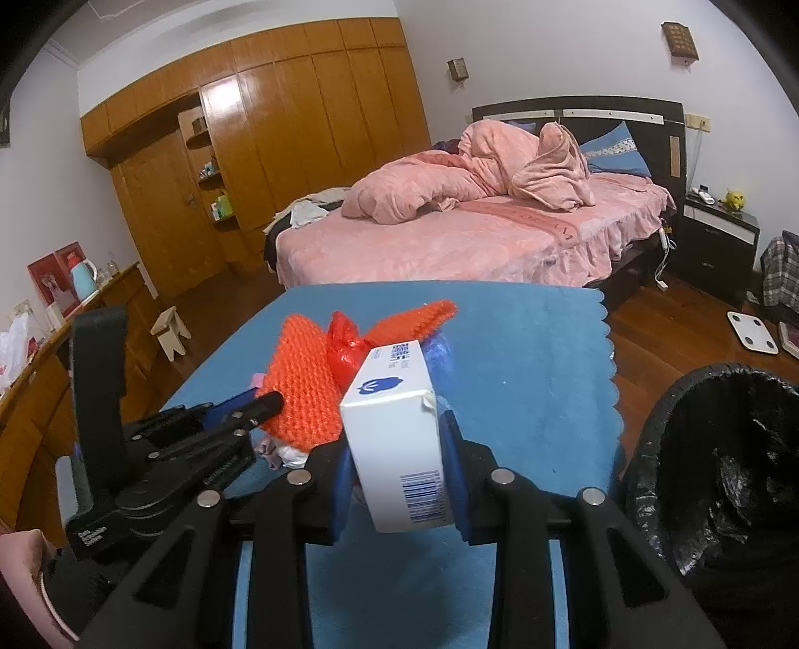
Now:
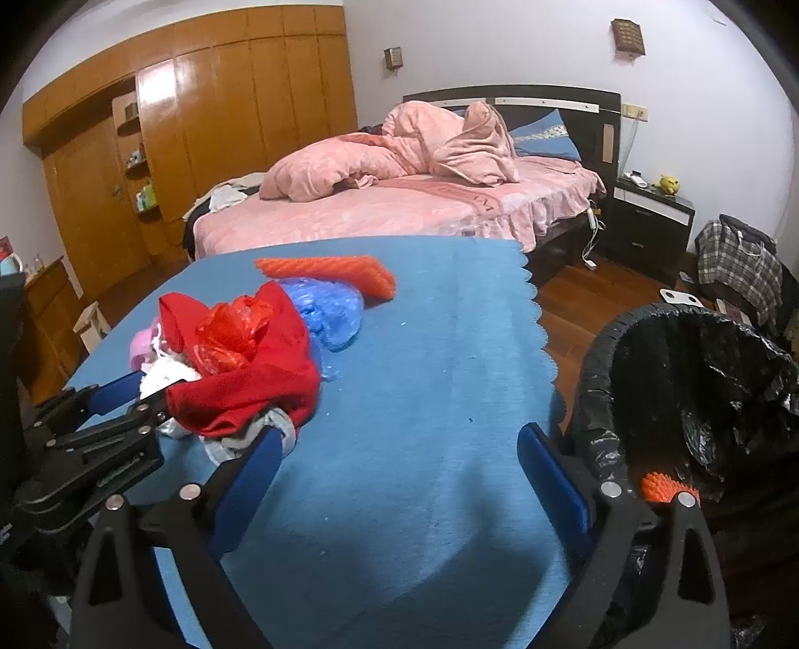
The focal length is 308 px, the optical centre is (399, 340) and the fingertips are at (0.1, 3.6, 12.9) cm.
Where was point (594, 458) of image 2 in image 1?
[636, 509]
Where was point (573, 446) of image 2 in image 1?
[625, 498]
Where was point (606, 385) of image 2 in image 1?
[657, 451]
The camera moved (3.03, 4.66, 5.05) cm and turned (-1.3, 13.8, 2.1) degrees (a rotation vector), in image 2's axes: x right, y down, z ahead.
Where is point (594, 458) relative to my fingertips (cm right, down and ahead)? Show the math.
Match in image 1: (636, 509)
Lens distortion: too large to triangulate
Depth ~ 12.1 cm
Right of the camera ~ 9.6 cm
Down from the camera ~ 5.8 cm
From the fingertips = (right, down, depth) - fingertips = (9.6, 5.8, 12.1) - (0.1, 3.6, 12.9) = (9.5, 2.2, -0.8) cm
Between the fingers? no
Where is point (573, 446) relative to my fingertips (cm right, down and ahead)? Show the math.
Match in image 1: (625, 498)
Lens distortion: too large to triangulate
Depth ~ 14.1 cm
Right of the camera ~ 9.4 cm
Down from the camera ~ 5.7 cm
From the fingertips = (right, down, depth) - fingertips = (9.4, 5.7, 14.1) - (0.1, 3.6, 12.9) = (9.3, 2.1, 1.2) cm
Between the fingers? no
